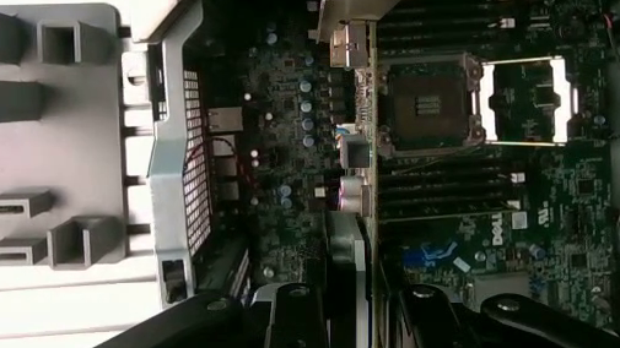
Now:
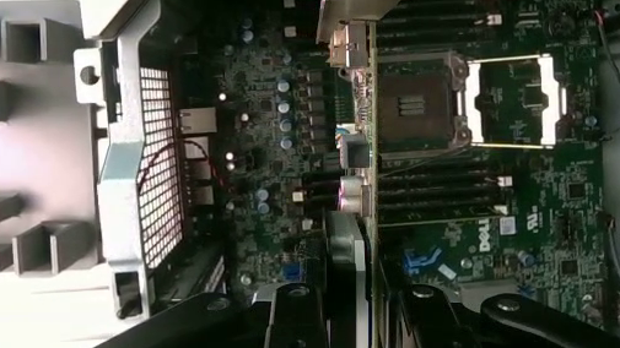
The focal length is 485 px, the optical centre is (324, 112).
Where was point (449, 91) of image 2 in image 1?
[464, 91]
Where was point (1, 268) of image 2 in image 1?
[35, 261]
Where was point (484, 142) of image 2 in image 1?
[497, 140]
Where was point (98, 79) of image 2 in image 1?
[144, 79]
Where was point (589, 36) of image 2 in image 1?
[598, 38]
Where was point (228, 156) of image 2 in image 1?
[253, 153]
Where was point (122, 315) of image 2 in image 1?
[170, 300]
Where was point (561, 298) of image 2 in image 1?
[571, 290]
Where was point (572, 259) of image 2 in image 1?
[581, 252]
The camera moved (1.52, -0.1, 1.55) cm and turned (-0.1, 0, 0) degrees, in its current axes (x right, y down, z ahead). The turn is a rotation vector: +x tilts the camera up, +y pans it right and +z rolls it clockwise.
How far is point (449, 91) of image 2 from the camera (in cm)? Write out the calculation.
Match in image 1: (464, 91)
Lens distortion: small
Without the rotation = (464, 91) rotated by (0.1, 0, 0) degrees = (464, 90)
Disparity in x = 464 - 449 = 15 px
Pixels from centre = 464 - 324 = 140 px
Depth = (focal length · move right - pixels from centre · move ahead) / disparity = (485 · 1.52 - 140 · 1.55) / 15 = (737.2 - 217) / 15 = 520.2 / 15 = 34.7 cm
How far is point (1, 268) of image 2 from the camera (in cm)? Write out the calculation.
Match in image 1: (35, 261)
Lens distortion: small
Without the rotation = (35, 261) rotated by (0.1, 0, 0) degrees = (35, 260)
Disparity in x = 35 - 1 = 34 px
Pixels from centre = 35 - 324 = -289 px
Depth = (focal length · move right - pixels from centre · move ahead) / disparity = (485 · 1.52 - (-289) · 1.55) / 34 = (737.2 - (-447.95)) / 34 = 1185.15 / 34 = 34.9 cm
